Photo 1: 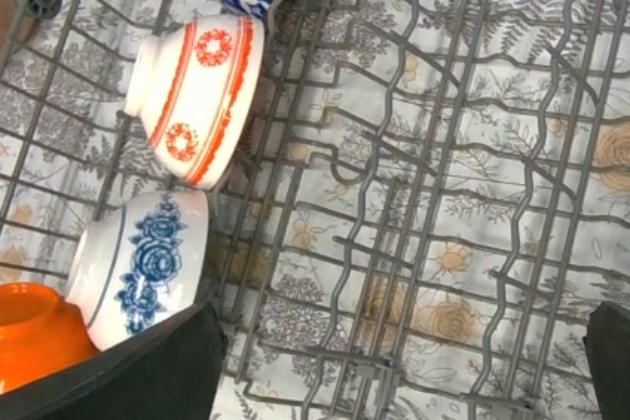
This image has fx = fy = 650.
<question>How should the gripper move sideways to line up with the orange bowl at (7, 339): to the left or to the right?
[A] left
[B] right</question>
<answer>A</answer>
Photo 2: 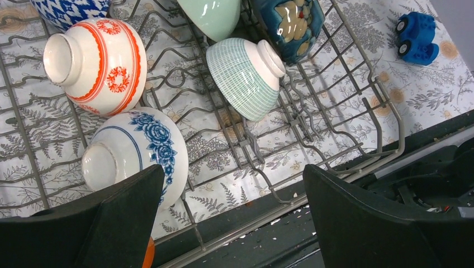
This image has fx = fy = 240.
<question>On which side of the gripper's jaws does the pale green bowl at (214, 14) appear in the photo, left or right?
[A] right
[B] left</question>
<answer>B</answer>
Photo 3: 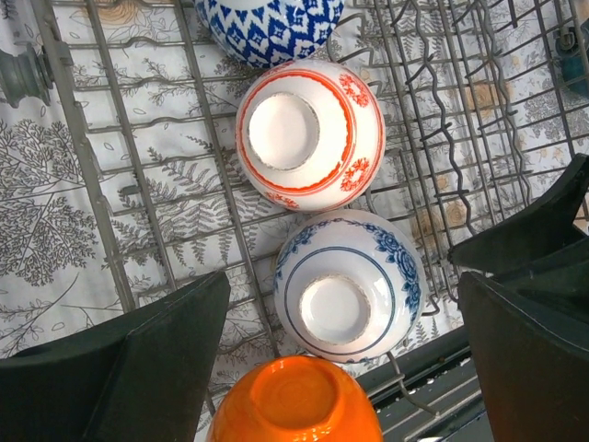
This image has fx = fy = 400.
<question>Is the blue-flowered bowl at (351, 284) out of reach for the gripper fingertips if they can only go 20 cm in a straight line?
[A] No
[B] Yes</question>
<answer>A</answer>
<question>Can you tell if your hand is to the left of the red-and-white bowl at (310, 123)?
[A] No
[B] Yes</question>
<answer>A</answer>
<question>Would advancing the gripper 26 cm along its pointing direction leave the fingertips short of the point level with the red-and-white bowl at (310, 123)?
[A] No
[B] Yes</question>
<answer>A</answer>
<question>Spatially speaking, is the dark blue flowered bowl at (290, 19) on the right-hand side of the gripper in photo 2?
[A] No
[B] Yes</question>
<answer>B</answer>
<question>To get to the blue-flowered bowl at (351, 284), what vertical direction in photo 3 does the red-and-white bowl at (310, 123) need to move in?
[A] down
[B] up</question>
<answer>A</answer>
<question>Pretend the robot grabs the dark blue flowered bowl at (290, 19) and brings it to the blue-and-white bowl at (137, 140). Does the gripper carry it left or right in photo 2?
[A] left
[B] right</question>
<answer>A</answer>
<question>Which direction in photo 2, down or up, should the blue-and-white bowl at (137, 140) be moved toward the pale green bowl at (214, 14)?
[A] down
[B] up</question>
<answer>B</answer>
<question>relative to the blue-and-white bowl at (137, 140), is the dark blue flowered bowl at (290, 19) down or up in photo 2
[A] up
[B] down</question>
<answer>A</answer>
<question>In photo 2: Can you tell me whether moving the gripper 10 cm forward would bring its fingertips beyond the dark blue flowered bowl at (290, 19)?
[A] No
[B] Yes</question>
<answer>A</answer>
